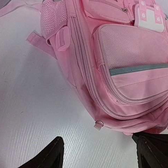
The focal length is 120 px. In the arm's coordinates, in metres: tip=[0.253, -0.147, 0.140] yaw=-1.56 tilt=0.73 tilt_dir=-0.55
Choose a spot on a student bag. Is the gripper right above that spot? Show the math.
Student bag: at (133, 80)
Going straight down, the gripper lands at: (71, 118)
Error right in the image ≈ 0.085 m
Error up in the image ≈ 0.068 m
Image right, in the arm's axes = (cos(yaw), sin(yaw)) = (cos(-1.56), sin(-1.56)) = (0.011, -1.000)
Image up, in the arm's axes = (-sin(yaw), cos(yaw)) = (1.000, 0.011)
Move = error right × image right + error up × image up = 0.085 × (0.011, -1.000) + 0.068 × (1.000, 0.011) = (0.069, -0.084) m
Goal = tip + move = (0.253, -0.147) + (0.069, -0.084) = (0.322, -0.231) m
Length of the move = √(0.069² + (-0.084)²) = 0.109 m
Lined up (within 0.02 m)? 0.109 ≥ 0.02, so no
